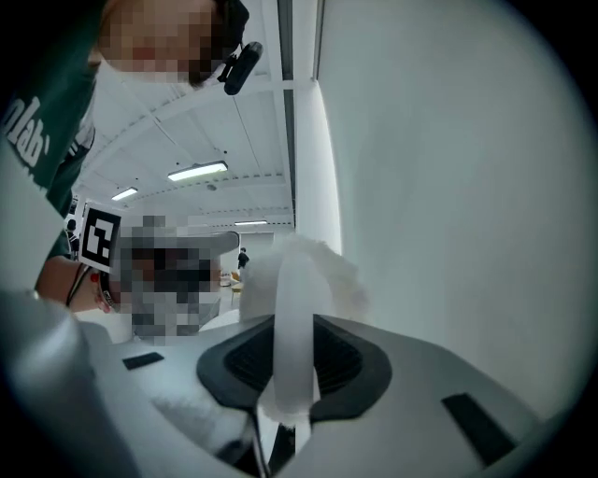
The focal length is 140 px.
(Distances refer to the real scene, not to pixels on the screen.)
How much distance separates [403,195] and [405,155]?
0.206 feet

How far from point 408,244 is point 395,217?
54mm

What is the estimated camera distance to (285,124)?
1.369 metres

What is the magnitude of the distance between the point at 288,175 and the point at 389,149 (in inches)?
100.19

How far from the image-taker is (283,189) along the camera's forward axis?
331.6 centimetres

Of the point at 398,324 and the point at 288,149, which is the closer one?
the point at 398,324

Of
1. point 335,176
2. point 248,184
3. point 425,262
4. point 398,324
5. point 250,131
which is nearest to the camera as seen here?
point 425,262

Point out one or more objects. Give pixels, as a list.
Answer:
- white handle (291, 317)

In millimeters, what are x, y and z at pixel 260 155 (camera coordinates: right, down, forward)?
(-626, -1478, 2112)

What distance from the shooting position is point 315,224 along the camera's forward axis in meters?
0.580

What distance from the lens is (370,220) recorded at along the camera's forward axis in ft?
0.980

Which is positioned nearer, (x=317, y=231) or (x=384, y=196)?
(x=384, y=196)

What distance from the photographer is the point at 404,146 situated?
0.159 m

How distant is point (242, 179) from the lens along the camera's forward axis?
2767mm

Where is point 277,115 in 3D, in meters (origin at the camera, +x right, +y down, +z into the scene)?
(-0.214, -1.414, 1.234)

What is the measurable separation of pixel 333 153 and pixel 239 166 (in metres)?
2.391

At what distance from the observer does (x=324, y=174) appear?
60.6 centimetres

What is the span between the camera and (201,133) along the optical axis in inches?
57.56
